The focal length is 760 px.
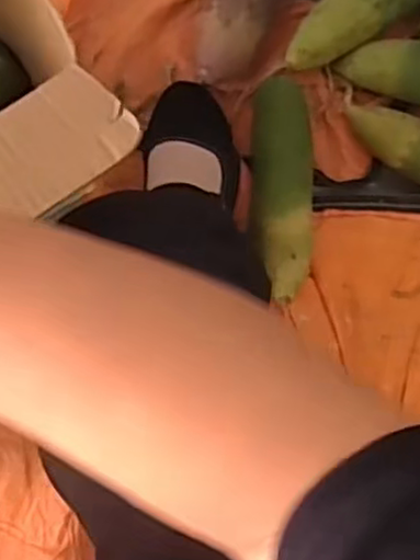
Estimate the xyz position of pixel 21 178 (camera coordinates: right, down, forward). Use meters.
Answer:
(-0.080, -0.043, 0.320)

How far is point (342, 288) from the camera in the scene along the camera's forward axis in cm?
75.8

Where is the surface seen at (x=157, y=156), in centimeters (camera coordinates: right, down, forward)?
(-5.0, -11.6, 71.1)

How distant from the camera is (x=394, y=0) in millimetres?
752

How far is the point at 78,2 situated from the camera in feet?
2.499

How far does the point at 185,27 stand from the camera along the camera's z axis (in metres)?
0.774

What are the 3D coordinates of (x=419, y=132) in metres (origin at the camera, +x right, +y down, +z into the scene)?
(0.202, -0.143, 0.739)

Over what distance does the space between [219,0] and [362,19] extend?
0.464 ft

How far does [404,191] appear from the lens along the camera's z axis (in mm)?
772

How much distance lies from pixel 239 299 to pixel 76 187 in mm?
98

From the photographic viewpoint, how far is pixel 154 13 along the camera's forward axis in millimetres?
775

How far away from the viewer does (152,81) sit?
2.563ft

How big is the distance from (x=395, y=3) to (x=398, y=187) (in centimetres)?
18.2

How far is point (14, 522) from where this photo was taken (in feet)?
2.248

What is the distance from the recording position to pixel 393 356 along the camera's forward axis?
2.479 ft
